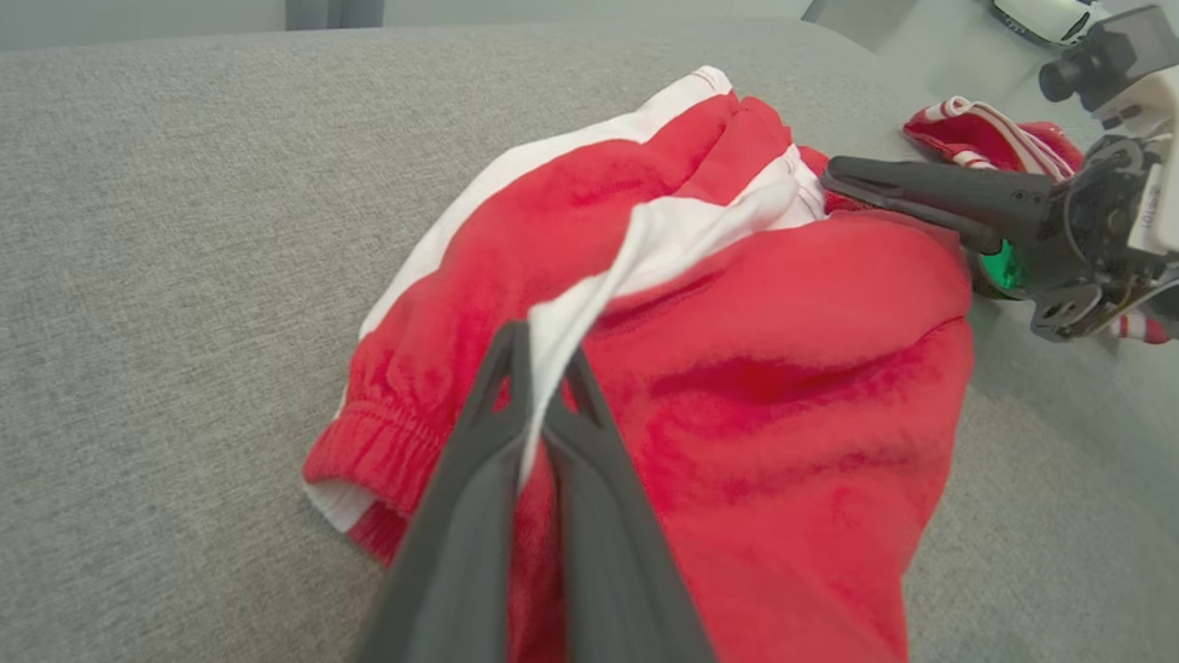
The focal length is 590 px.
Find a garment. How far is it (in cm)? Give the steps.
Pixel: (765, 315)
Opposite edges: (416, 246), (932, 510)
Size in the image = √((932 - 416)² + (510 - 246)²) = 580 px
Physical size ≈ 17.1 cm
Depth = focal length · physical size / size in the image = 590 · 17.1 / 580 = 17.4 cm
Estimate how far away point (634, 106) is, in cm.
30.1
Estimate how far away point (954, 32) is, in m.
2.25
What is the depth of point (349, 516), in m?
0.13
